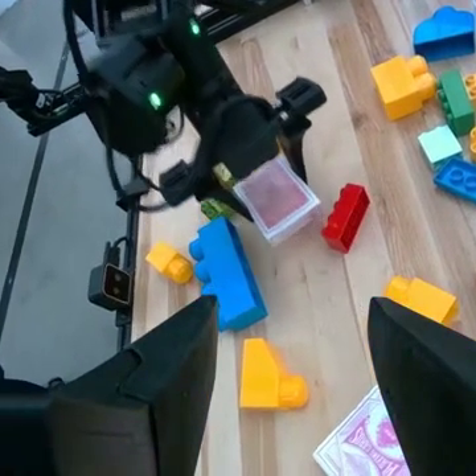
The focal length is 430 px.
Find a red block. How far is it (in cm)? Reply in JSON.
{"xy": [352, 204], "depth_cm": 43.4}
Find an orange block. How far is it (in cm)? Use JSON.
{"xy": [273, 389], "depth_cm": 38.5}
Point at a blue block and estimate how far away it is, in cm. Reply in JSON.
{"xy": [222, 269], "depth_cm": 47.3}
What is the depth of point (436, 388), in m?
0.073
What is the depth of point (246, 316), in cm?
44.4
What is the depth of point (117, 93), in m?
0.300
